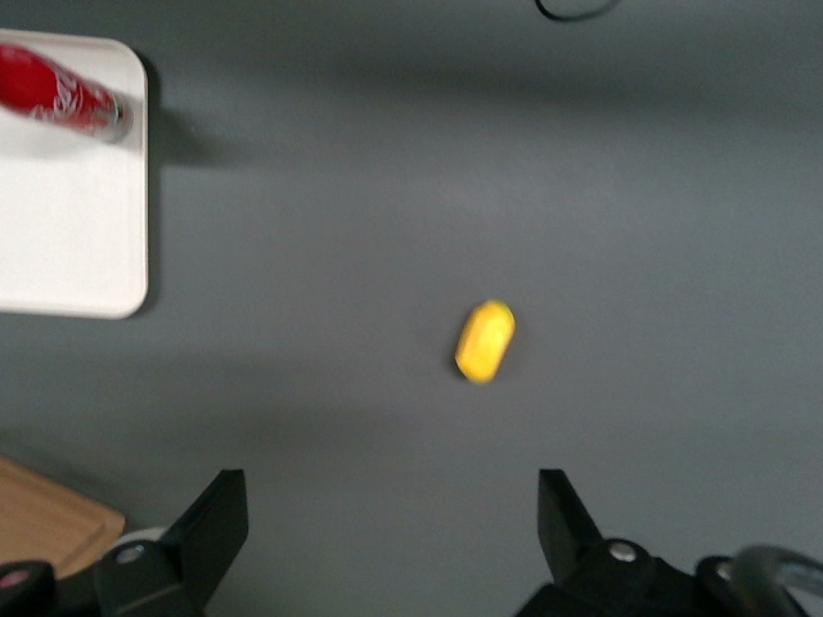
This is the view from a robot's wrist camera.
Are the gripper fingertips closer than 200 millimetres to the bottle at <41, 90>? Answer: No
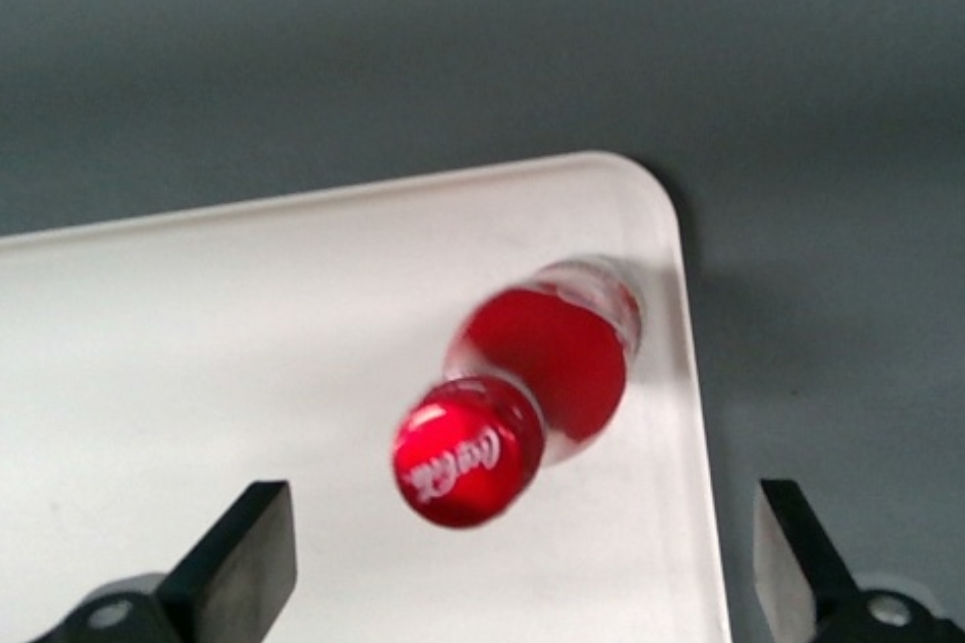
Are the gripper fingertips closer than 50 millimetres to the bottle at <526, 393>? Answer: Yes
